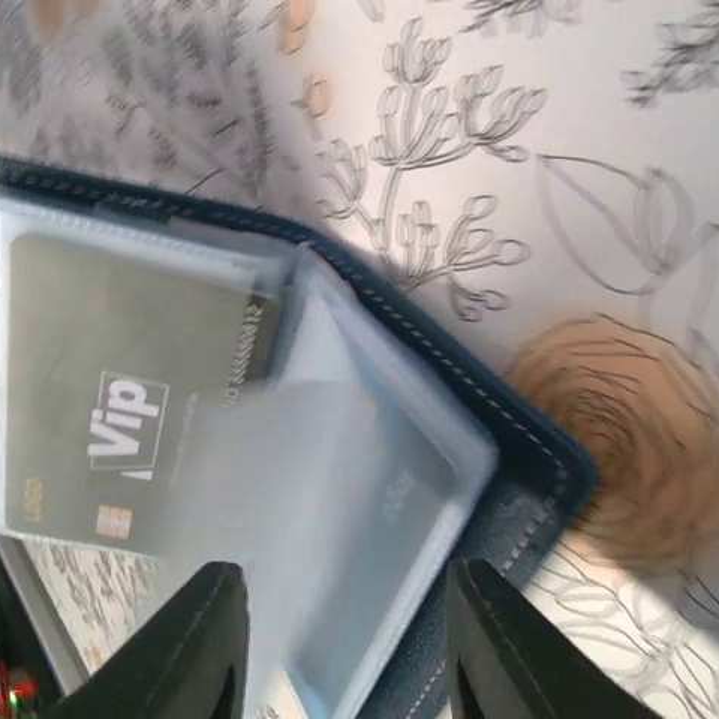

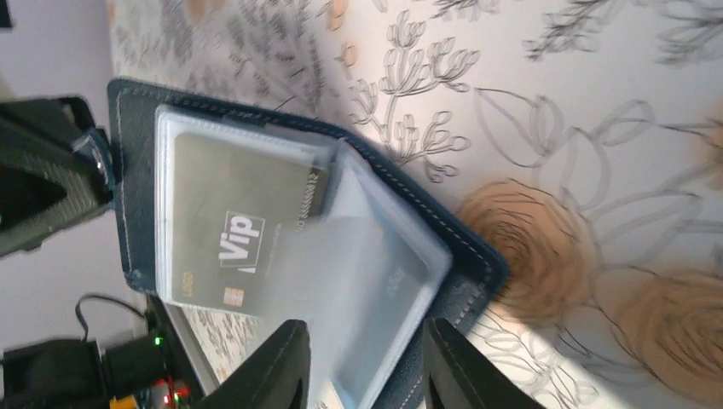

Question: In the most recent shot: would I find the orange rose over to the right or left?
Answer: Right.

